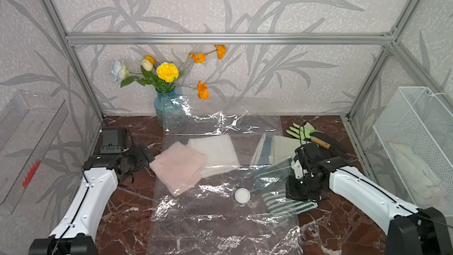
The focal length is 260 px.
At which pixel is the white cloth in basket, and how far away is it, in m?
(426, 187), 0.751 m
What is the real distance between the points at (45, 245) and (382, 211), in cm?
58.6
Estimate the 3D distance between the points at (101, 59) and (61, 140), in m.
0.349
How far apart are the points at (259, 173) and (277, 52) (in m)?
0.477
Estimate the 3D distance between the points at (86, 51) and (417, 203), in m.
1.209
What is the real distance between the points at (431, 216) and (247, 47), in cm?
78.4
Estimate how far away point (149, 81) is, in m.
1.018
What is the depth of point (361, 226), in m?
0.899
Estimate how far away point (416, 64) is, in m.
0.867
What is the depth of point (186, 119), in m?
1.087
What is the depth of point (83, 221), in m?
0.459
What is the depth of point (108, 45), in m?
1.001
